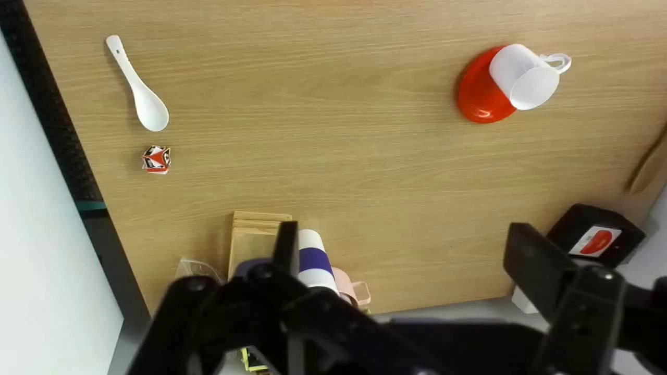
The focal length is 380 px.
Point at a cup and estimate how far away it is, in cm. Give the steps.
Location: (527, 78)
Opposite edges: (496, 54), (555, 90)
Size in pixels = √((555 - 496)² + (90 - 54)²) = 69 px
Physical size ≈ 10.7 cm
Depth = focal length × physical size / size in pixels = 380 × 10.7 / 69 = 58.9 cm
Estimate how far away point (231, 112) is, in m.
0.621
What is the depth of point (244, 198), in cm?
71.9
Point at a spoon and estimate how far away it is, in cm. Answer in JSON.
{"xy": [151, 110], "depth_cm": 59.1}
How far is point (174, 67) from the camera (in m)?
0.570
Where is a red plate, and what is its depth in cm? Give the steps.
Location: (485, 107)
Opposite edges: (477, 56), (489, 122)
Size in pixels = √((489 - 477)² + (122 - 56)²) = 67 px
Physical size ≈ 12.3 cm
Depth = focal length × physical size / size in pixels = 380 × 12.3 / 67 = 69.8 cm
